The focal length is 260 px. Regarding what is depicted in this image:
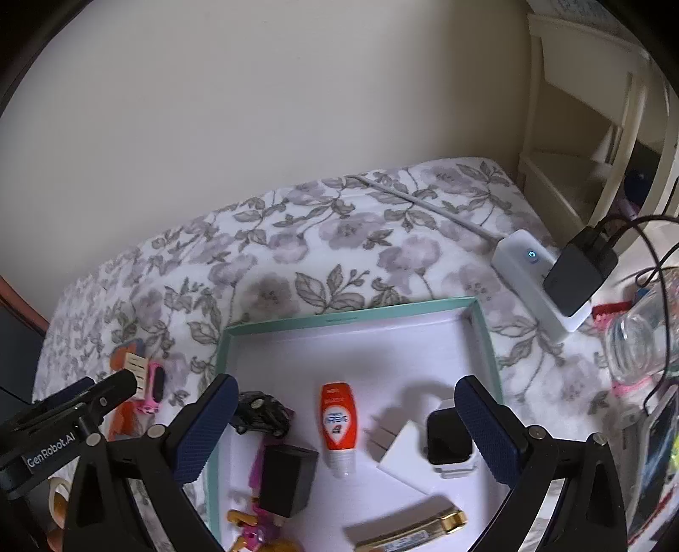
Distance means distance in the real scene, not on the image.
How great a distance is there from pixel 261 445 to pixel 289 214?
288mm

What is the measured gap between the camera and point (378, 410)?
19.3cm

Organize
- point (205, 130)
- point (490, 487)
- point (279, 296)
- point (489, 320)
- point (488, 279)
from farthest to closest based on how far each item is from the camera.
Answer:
point (205, 130) → point (279, 296) → point (488, 279) → point (489, 320) → point (490, 487)

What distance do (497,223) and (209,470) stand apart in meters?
0.39

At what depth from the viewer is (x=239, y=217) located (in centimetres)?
36.9

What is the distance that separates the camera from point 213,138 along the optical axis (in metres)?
0.31

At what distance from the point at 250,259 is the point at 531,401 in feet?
1.12

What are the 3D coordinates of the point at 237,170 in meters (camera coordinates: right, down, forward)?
(-0.175, -0.210, 0.366)

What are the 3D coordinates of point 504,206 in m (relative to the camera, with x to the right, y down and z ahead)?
(0.211, -0.123, 0.281)

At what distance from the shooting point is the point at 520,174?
0.36 metres

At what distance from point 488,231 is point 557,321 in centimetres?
13.5

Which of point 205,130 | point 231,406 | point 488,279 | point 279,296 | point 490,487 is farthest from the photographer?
point 205,130

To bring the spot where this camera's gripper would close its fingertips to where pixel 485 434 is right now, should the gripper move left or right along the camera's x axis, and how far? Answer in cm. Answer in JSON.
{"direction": "right", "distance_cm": 4.9}

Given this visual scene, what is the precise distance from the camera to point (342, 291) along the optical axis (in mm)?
261

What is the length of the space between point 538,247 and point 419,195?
0.552ft

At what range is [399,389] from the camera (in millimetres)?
199

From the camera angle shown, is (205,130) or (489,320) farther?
(205,130)

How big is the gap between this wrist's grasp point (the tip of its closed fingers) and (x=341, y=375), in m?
0.09

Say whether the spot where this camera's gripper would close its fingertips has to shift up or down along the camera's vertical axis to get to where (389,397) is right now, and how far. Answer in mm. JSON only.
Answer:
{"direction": "down", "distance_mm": 42}

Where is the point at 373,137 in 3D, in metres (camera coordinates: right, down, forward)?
(0.044, -0.247, 0.342)

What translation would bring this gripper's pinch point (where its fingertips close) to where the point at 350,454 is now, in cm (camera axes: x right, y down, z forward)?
(0.4, 7.7, 3.9)

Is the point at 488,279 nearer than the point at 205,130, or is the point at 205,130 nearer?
the point at 488,279

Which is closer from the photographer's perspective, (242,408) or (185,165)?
(242,408)

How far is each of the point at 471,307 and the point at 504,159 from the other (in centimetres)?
35.4

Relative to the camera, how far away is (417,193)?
31.8 centimetres

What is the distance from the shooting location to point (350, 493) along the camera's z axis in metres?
0.16

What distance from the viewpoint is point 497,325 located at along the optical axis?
209 mm
